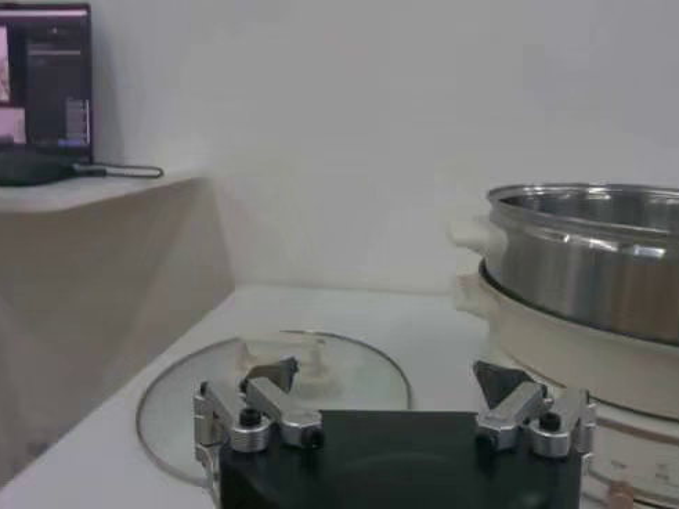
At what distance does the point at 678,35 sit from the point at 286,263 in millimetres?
710

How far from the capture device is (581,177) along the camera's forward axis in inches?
27.52

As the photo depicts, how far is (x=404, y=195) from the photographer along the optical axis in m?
0.761

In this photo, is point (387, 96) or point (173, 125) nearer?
point (387, 96)

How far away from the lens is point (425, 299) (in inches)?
29.58

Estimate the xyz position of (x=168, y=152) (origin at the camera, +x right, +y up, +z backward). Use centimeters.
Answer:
(-30.1, 17.9, -82.3)

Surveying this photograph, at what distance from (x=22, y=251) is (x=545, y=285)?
96.7 cm

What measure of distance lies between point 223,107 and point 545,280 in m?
0.634

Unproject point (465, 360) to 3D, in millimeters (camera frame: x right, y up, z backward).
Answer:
(160, -134, -566)

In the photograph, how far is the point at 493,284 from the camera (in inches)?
15.51

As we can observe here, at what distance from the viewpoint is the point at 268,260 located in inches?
32.83

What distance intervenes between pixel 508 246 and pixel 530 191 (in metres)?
0.164

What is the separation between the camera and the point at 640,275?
282 mm

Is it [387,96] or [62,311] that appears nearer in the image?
[387,96]

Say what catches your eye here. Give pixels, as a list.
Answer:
- cover [184,400]

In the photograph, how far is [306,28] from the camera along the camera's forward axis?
73.2 centimetres

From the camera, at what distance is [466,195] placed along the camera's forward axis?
2.432ft

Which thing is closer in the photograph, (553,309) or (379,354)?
(553,309)
